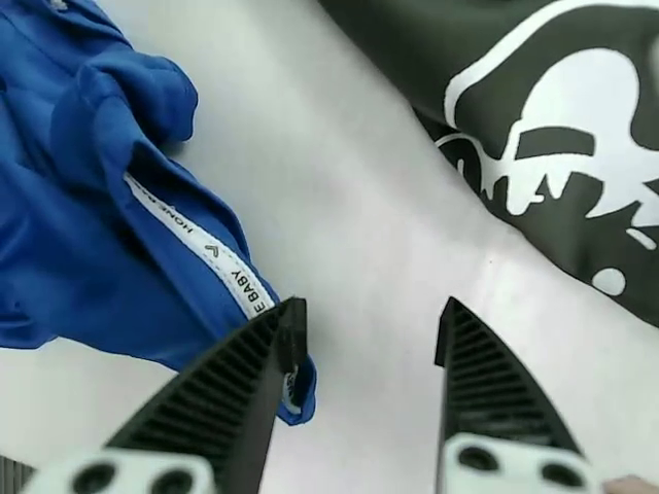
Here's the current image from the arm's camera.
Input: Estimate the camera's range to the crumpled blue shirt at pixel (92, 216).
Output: 16.7 cm
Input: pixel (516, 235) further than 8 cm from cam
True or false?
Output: true
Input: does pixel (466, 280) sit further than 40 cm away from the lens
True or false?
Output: false
